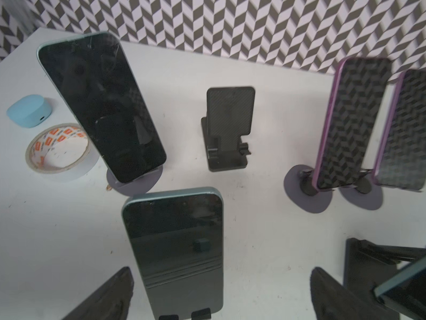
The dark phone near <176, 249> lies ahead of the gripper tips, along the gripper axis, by four centimetres.
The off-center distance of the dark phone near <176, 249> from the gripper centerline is three centimetres left.
